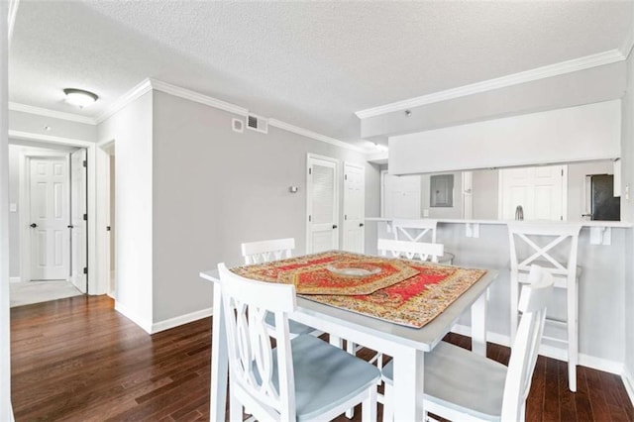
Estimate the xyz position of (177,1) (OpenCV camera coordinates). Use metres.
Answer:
(-0.82, -1.23, 1.69)

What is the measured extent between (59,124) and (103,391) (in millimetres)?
3420

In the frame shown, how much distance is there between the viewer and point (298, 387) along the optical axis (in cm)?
108

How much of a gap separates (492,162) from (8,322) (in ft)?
12.4

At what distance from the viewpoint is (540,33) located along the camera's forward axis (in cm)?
196

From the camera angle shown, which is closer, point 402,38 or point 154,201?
point 402,38

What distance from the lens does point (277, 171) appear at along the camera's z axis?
4.03 m

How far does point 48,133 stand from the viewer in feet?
11.6

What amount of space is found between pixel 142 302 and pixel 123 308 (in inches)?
22.1

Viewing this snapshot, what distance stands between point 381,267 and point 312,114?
2604 millimetres

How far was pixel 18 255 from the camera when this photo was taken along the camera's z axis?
4.45 metres

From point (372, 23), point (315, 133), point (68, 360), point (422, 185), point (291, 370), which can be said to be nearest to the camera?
point (291, 370)

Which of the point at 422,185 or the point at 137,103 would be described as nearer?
the point at 137,103

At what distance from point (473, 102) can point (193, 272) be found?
3342mm

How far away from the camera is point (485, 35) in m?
1.99

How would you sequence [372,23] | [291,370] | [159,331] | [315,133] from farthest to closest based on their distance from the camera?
1. [315,133]
2. [159,331]
3. [372,23]
4. [291,370]

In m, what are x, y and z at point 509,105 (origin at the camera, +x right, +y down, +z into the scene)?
(1.78, -0.97, 2.66)

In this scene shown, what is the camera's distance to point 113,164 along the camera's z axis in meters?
4.74

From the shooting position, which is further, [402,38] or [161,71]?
[161,71]

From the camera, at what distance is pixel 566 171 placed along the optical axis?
4.50 m

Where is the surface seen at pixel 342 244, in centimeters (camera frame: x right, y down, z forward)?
(46, 60, 521)

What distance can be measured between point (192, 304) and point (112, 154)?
2901mm

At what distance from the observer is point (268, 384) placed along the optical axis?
39.7 inches
